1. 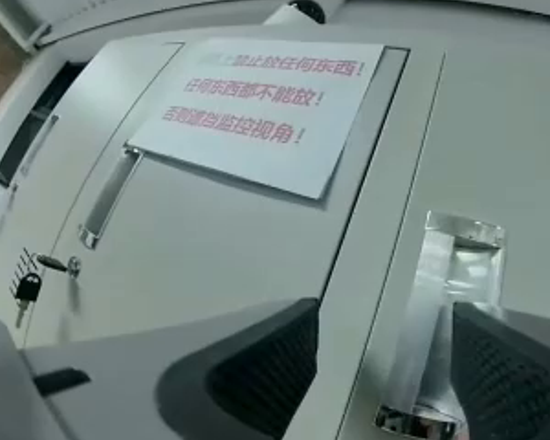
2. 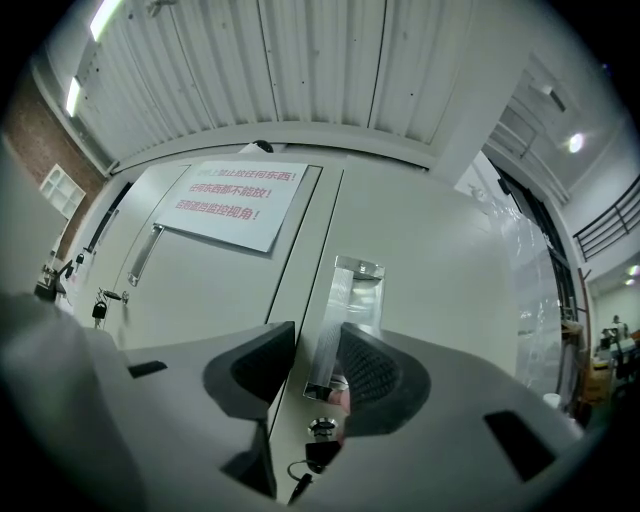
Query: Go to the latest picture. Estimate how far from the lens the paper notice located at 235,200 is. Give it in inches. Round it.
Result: roughly 7 inches
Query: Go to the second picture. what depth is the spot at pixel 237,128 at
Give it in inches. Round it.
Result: roughly 41 inches
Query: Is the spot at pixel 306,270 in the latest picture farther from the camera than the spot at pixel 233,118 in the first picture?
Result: no
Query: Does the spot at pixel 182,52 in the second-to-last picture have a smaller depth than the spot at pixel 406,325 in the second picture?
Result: no
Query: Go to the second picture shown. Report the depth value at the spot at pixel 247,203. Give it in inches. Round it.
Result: roughly 7 inches
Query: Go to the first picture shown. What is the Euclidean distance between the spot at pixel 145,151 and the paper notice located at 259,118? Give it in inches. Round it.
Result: roughly 5 inches
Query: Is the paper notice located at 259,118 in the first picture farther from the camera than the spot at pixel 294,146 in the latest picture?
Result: no
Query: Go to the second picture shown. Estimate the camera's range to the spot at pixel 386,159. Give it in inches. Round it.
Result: roughly 37 inches
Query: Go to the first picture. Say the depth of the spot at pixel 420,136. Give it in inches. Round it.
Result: roughly 6 inches
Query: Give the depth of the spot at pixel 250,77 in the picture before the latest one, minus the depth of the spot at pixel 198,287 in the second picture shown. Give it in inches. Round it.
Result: 4 inches
